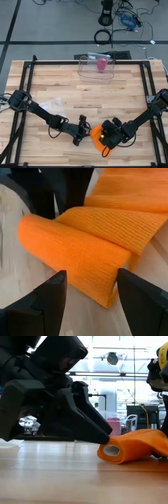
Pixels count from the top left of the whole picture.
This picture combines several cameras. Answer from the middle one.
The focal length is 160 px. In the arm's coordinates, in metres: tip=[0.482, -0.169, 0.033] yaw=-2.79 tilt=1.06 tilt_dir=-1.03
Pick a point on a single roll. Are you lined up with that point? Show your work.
Single roll: pixel (73, 258)
Going straight down, the gripper lands at: (95, 279)
Error right in the picture ≈ -0.015 m
Error up in the picture ≈ 0.018 m
Picture right, in the arm's axes = (cos(yaw), sin(yaw)) = (cos(-2.79), sin(-2.79)) = (-0.939, -0.344)
Picture up, in the arm's axes = (-sin(yaw), cos(yaw)) = (0.344, -0.939)
Move = error right × picture right + error up × picture up = -0.015 × (-0.939, -0.344) + 0.018 × (0.344, -0.939) = (0.020, -0.012) m
New position = tip + move = (0.482, -0.169) + (0.020, -0.012) = (0.502, -0.181) m
Length of the move = √(0.020² + (-0.012)²) = 0.023 m
Lined up (within 0.02 m)? 0.023 ≥ 0.02, so no
